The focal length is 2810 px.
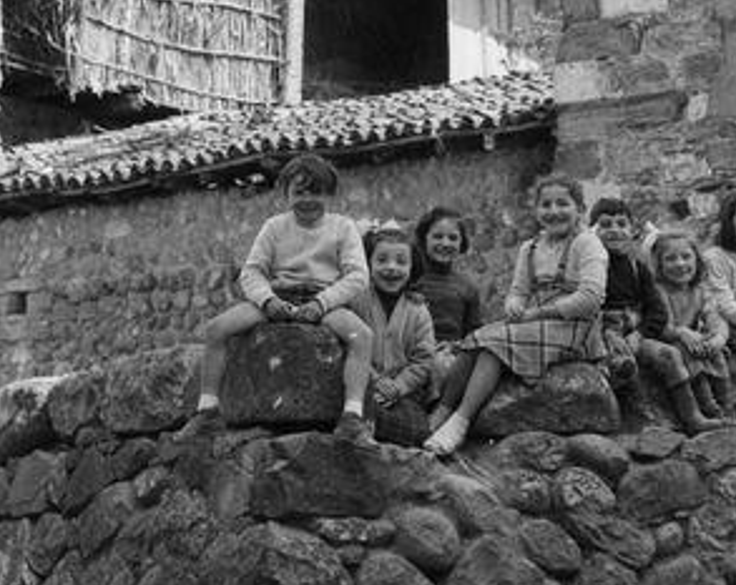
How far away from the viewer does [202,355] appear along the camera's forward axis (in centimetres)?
869

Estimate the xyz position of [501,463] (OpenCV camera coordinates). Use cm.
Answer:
(40, 51, 851)

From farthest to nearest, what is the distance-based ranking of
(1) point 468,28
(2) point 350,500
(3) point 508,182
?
(1) point 468,28, (3) point 508,182, (2) point 350,500

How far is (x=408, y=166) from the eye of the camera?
54.3 ft

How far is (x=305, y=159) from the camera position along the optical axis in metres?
8.76

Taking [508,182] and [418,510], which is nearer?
[418,510]

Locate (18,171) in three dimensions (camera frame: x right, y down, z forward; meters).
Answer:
(-2.32, -0.80, 18.67)

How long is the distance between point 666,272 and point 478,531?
1371 mm

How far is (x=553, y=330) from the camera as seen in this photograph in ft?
28.2

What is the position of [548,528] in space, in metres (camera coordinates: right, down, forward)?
(0.54, 0.71, 8.44)

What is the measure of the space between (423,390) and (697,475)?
0.90 meters

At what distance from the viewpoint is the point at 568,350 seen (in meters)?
8.64

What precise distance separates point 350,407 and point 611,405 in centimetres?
90

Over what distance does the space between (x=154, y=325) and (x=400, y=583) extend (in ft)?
31.7

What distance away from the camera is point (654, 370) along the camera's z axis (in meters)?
8.81

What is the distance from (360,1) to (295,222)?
16.2 meters

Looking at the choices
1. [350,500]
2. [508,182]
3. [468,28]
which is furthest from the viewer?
[468,28]

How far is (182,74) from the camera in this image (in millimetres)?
21090

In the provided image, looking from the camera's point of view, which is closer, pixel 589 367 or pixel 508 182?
pixel 589 367

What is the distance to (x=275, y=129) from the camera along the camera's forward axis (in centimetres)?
1744

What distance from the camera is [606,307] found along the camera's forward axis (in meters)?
8.87

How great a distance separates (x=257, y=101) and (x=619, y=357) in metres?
13.2
